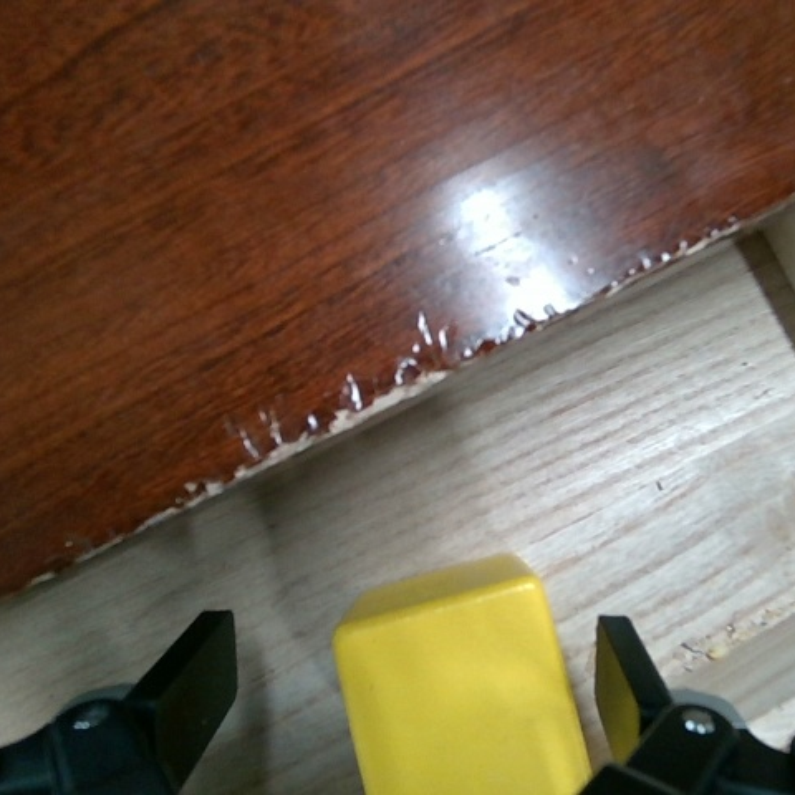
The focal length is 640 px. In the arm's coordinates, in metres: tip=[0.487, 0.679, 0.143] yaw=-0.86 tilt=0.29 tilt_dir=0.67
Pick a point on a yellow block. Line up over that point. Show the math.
Yellow block: pixel (457, 696)
Going straight down, the gripper lands at: (422, 633)
Error right in the picture ≈ 0.009 m
Error up in the picture ≈ -0.010 m
Picture right, in the arm's axes = (cos(yaw), sin(yaw)) = (cos(-0.86), sin(-0.86)) = (0.652, -0.758)
Picture up, in the arm's axes = (-sin(yaw), cos(yaw)) = (0.758, 0.652)
Move = error right × picture right + error up × picture up = 0.009 × (0.652, -0.758) + (-0.010) × (0.758, 0.652) = (-0.002, -0.013) m
New position = tip + move = (0.487, 0.679) + (-0.002, -0.013) = (0.485, 0.666) m
Distance to move = √((-0.002)² + (-0.013)²) = 0.013 m
Lined up before the move (within 0.02 m)? 0.013 < 0.02, so yes
